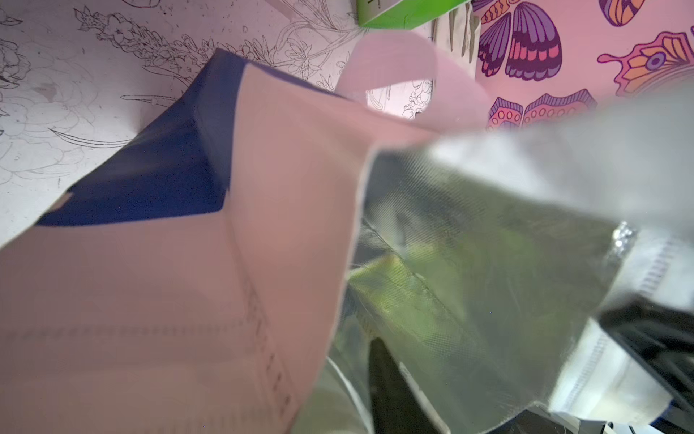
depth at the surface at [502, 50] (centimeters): 51.0
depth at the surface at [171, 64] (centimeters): 23.6
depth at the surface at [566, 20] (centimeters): 42.7
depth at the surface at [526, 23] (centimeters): 46.9
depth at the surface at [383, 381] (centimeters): 7.2
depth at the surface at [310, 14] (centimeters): 30.9
